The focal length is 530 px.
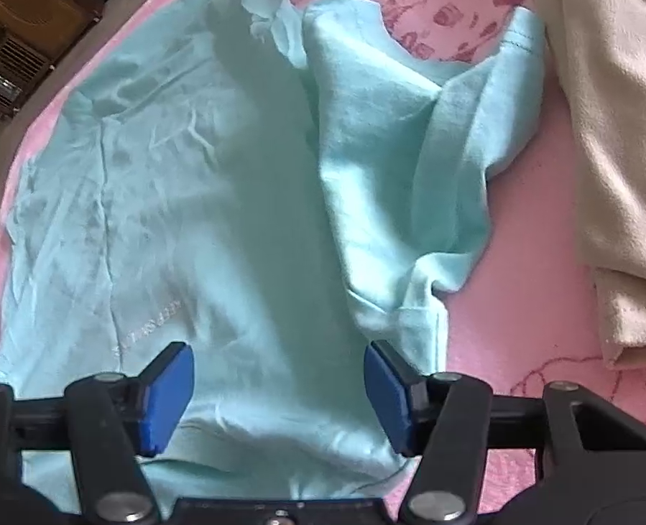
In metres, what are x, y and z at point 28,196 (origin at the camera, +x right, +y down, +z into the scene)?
(-0.310, -0.067, 0.497)

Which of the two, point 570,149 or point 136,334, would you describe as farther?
point 136,334

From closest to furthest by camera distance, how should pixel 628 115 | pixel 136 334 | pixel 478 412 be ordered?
pixel 478 412
pixel 628 115
pixel 136 334

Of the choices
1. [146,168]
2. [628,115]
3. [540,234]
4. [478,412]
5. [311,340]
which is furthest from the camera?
[146,168]

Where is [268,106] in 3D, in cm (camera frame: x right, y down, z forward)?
(-3.1, -8.9, 29.5)

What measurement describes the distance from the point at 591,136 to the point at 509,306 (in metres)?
0.064

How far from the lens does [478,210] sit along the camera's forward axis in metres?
0.186

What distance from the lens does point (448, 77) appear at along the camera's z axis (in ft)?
0.738

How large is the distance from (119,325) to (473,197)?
222 millimetres

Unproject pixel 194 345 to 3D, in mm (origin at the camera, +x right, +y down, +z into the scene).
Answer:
(-64, 42, 258)

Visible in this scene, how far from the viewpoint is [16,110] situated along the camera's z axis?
2.225m

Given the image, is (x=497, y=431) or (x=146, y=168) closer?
(x=497, y=431)

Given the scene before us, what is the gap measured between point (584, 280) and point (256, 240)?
15.6cm

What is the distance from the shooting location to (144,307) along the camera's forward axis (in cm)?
29.6

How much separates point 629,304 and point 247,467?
0.158 m

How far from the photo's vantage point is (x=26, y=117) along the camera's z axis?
2101mm

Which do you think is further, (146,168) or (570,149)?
(146,168)

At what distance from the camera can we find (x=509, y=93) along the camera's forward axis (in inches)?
7.14

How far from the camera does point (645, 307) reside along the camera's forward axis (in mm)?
134

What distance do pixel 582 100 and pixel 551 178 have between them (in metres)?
0.035

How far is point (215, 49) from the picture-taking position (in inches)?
14.47

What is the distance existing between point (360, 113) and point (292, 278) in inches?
3.08

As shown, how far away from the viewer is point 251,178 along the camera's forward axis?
281 mm
